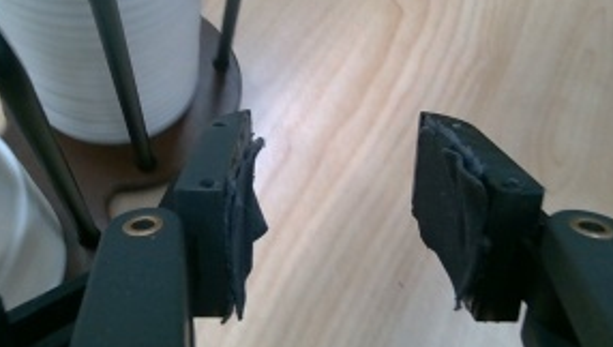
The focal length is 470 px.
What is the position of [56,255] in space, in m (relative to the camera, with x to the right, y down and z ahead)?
(-0.089, 0.029, 0.164)

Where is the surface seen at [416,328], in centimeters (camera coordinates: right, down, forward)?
(4.7, 6.6, 20.6)

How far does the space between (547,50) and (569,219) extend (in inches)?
10.62

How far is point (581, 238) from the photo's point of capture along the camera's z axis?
0.07 m

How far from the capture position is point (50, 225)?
156 millimetres

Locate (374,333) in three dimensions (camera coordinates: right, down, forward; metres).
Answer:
(0.028, 0.067, 0.200)

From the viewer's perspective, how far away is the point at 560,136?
272 mm

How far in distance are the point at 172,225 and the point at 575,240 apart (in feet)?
0.20

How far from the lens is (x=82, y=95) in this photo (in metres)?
0.17

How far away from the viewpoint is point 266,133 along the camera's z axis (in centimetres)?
23.0

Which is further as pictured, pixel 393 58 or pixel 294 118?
pixel 393 58

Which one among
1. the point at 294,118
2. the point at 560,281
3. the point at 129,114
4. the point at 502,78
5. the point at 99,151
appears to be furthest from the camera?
the point at 502,78

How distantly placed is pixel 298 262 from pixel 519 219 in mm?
137

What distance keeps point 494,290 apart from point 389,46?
21.3 cm

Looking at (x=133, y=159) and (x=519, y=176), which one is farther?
(x=133, y=159)

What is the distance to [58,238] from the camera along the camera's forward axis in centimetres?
16.5

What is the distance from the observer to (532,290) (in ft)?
0.26

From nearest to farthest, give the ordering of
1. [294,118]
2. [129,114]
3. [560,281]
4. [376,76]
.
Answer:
[560,281] < [129,114] < [294,118] < [376,76]

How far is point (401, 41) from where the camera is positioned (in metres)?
0.28

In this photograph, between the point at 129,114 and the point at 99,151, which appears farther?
the point at 99,151

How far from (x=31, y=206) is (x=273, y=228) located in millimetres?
101

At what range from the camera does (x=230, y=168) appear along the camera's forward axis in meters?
0.08

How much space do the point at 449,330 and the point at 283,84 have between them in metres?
0.14
